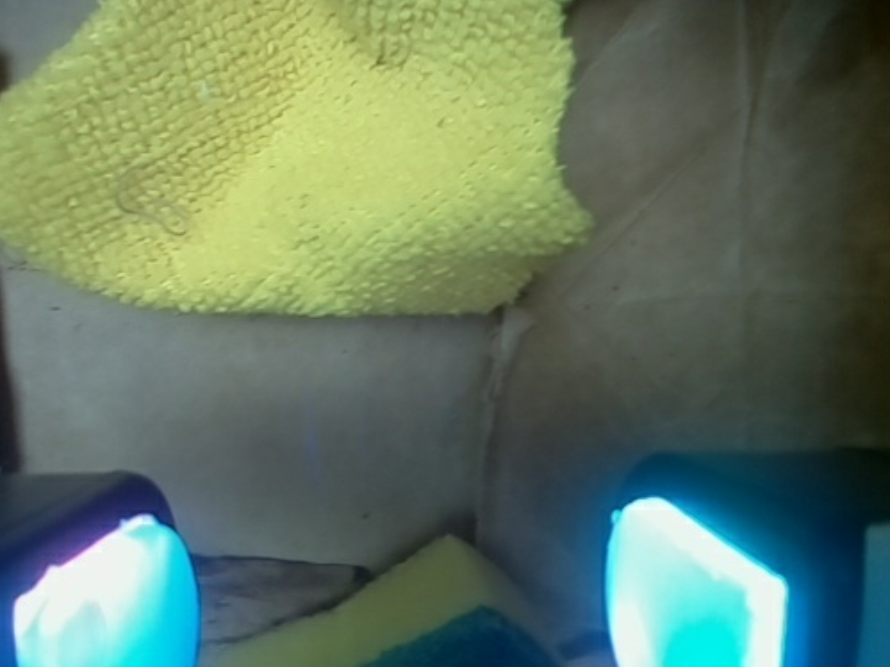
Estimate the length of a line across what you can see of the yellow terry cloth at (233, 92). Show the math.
Physical size ≈ 7.6 cm
Edges: (8, 92), (569, 92)
Size in the image = 569 − 8 = 561 px
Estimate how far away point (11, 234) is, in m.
0.088
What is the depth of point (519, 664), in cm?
9.3
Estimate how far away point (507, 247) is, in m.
0.082
